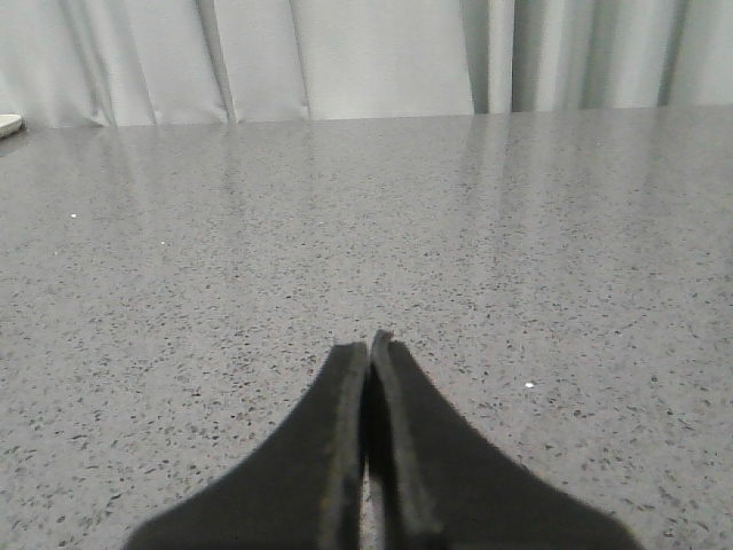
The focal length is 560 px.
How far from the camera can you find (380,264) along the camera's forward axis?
32.9 cm

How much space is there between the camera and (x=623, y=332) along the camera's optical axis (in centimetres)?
25.8

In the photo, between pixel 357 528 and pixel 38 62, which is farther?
pixel 38 62

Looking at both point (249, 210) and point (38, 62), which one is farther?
point (38, 62)

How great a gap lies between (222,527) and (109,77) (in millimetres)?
698

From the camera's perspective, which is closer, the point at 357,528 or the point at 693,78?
the point at 357,528

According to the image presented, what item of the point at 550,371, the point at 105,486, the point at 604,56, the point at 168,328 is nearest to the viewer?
the point at 105,486

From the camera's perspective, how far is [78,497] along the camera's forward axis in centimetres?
18.8

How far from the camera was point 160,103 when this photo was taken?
25.95 inches

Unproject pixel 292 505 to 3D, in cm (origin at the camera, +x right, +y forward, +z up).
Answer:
(-0.8, 6.3, -2.9)

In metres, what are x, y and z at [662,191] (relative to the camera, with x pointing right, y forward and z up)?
(0.215, 0.412, 0.042)

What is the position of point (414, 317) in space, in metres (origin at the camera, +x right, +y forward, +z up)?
(0.023, 0.276, -0.034)

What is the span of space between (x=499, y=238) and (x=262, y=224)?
16.1 centimetres

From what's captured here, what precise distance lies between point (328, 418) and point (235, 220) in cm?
32.9

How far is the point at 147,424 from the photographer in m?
0.217

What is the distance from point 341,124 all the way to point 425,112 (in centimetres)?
10.1

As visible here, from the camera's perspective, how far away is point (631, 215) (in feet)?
1.235

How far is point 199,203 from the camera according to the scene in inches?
17.05

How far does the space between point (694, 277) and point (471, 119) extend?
0.378m

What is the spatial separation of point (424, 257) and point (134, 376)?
17.0cm

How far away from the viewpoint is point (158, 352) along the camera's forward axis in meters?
0.259

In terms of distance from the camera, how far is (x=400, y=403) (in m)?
0.091

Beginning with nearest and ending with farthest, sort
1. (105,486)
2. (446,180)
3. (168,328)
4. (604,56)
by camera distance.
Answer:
(105,486)
(168,328)
(446,180)
(604,56)
